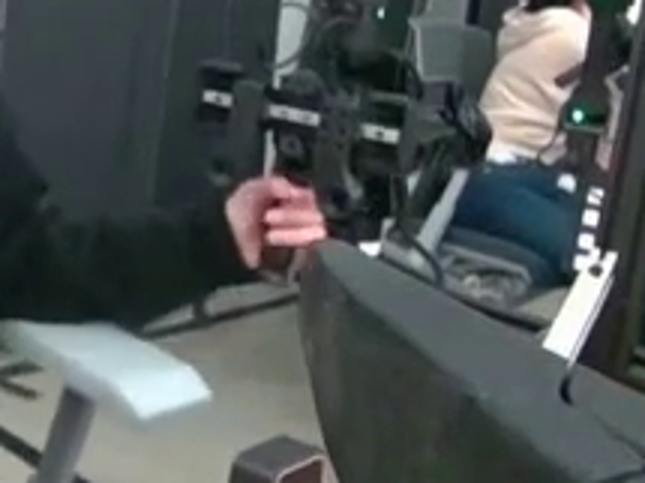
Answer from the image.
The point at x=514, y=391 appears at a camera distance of 8 cm.
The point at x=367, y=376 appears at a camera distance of 9 cm.
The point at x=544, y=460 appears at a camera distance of 7 cm.
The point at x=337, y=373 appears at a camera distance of 10 cm.
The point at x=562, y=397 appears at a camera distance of 8 cm.
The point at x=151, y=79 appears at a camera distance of 215 cm.
